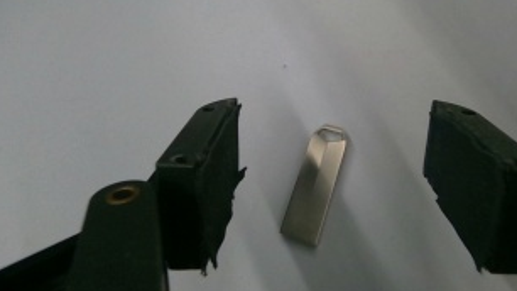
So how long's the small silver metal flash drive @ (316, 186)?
3.9 centimetres.
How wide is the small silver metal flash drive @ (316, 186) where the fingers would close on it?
1.3 centimetres.
